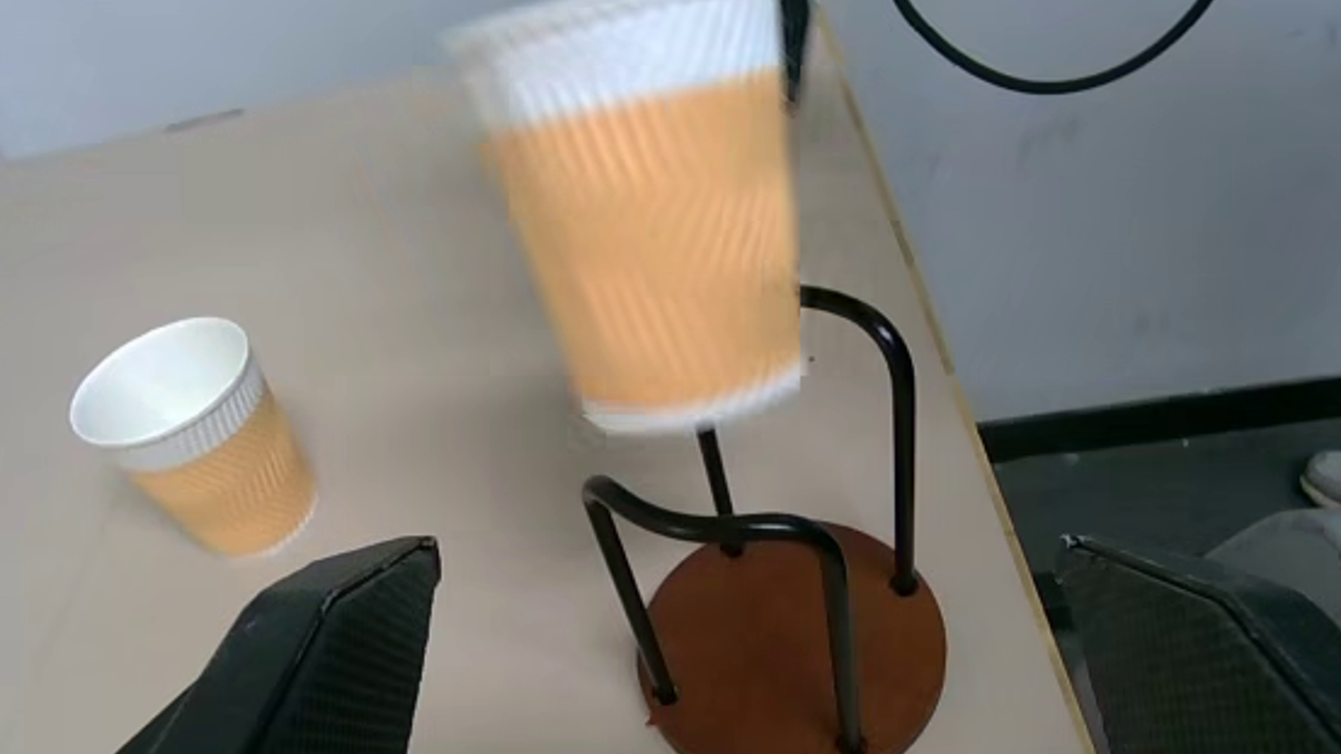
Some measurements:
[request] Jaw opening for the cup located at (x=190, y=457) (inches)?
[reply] Best guess: 2 inches.
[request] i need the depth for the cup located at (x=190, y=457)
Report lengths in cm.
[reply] Approximately 35 centimeters.
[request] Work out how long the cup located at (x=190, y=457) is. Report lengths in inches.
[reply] I'd say 4 inches.
